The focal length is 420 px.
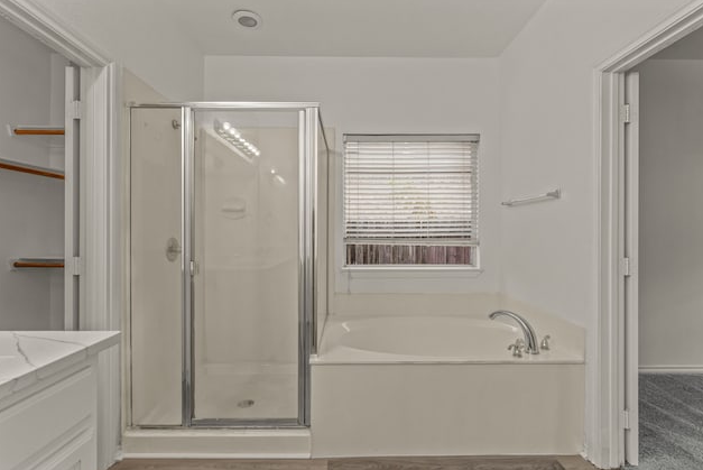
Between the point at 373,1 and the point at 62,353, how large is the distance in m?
2.24

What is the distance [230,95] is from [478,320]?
2394mm

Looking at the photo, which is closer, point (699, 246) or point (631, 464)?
point (631, 464)

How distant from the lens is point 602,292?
6.18 ft

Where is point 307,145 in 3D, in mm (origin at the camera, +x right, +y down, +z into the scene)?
(-221, -452, 2099)

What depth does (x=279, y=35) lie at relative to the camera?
274 centimetres

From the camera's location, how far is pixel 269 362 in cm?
211

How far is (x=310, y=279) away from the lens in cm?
211

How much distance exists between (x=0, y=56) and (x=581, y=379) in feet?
10.9

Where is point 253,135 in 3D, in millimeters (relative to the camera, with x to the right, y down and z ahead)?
(-484, -494, 2064)

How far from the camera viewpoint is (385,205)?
10.4 ft

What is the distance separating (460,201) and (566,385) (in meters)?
1.52

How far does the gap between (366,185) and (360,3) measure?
4.04 ft

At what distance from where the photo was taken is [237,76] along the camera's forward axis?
307 centimetres

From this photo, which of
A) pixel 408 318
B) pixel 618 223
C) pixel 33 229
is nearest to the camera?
pixel 618 223

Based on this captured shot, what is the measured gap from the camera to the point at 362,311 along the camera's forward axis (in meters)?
3.09

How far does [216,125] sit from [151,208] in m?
0.54

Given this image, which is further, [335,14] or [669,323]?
[669,323]

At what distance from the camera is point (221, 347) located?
211cm

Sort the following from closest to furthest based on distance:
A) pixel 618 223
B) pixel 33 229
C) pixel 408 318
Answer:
pixel 618 223 < pixel 33 229 < pixel 408 318

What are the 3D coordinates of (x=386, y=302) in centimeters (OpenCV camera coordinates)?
(26, 50, 310)

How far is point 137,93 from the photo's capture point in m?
2.12
